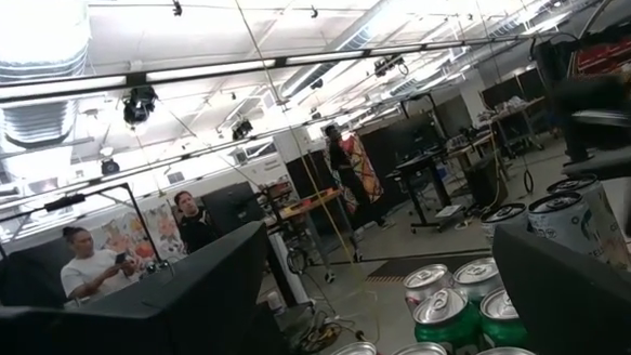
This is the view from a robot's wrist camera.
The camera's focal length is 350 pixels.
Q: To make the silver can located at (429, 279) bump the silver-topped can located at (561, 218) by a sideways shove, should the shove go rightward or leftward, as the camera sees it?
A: rightward
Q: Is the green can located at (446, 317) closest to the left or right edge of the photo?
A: right
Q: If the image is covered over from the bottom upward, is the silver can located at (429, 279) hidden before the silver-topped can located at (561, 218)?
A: yes
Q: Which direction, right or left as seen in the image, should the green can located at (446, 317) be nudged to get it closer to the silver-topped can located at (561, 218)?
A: right
